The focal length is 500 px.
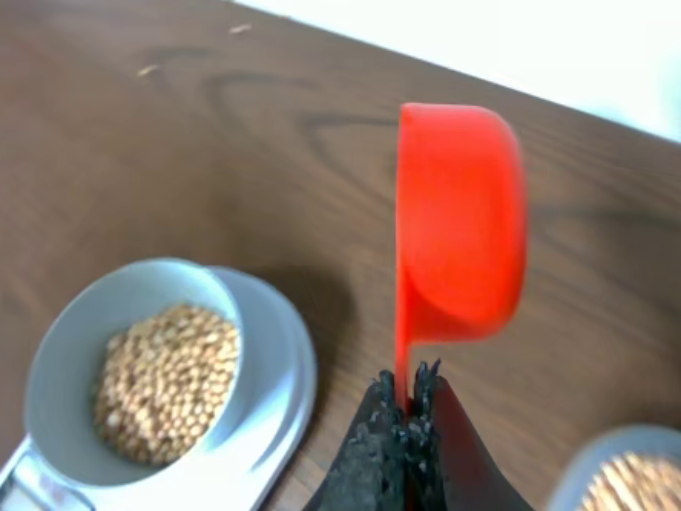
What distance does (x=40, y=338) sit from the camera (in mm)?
396

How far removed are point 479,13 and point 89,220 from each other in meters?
0.352

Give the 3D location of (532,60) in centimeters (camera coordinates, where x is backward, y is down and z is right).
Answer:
(-35.4, -14.6, 14.4)

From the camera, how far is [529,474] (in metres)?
0.276

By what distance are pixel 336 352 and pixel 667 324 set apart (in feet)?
0.695

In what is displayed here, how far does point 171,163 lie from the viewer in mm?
443

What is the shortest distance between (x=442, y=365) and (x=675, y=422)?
0.452 ft

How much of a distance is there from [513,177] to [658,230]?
0.939 ft

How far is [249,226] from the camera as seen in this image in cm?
39.6

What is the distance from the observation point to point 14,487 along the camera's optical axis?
0.330m

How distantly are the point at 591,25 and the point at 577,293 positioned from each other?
0.574ft

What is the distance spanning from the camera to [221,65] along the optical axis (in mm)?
483

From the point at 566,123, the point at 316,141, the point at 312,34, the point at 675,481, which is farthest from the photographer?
the point at 312,34

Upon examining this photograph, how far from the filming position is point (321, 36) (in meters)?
0.470

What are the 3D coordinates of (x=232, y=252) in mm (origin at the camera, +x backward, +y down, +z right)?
(-389, -2, -80)

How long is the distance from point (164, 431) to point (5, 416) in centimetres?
16.1

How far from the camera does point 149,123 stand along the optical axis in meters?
0.471

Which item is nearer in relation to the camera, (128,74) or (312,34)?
(312,34)

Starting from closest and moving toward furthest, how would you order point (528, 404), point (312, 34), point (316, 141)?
point (528, 404)
point (316, 141)
point (312, 34)

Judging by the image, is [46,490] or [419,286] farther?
[46,490]

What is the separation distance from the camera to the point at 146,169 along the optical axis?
44.7 centimetres

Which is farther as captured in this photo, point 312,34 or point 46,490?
point 312,34

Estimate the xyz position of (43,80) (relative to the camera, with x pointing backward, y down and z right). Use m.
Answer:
(-0.533, -0.178, -0.299)
